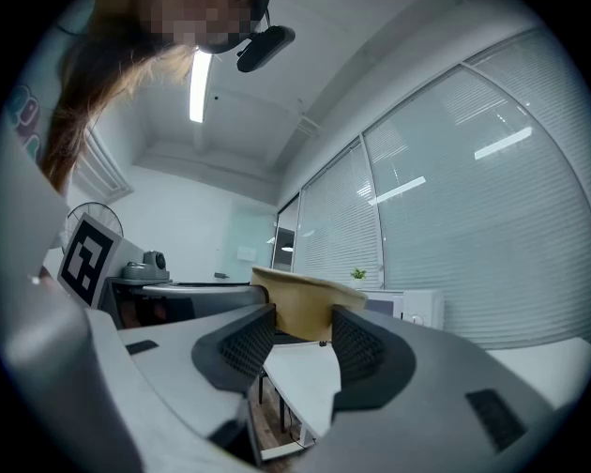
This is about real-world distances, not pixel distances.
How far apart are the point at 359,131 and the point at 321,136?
885 mm

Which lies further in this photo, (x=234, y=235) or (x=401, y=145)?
(x=234, y=235)

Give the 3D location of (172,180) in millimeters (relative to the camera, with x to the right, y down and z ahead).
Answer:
(-2219, -995, 1983)

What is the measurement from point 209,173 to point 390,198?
113.71 inches

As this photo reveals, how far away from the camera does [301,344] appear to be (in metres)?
0.487

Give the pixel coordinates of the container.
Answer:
(297, 300)

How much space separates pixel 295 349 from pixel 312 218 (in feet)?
4.077

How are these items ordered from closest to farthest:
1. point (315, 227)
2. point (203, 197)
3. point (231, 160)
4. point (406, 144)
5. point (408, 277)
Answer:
point (408, 277) < point (406, 144) < point (315, 227) < point (203, 197) < point (231, 160)

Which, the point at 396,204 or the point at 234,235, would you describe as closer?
the point at 396,204

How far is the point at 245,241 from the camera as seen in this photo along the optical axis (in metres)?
2.345

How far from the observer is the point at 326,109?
1.659 m

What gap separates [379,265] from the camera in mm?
704

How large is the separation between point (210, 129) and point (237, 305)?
10.406 ft

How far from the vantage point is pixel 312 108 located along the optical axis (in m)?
1.676

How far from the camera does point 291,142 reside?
2.332 m

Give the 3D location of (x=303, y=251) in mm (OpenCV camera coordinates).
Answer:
(86, 168, 1512)

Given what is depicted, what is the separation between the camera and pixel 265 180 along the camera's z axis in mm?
2834

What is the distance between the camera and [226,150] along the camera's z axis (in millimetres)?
2519
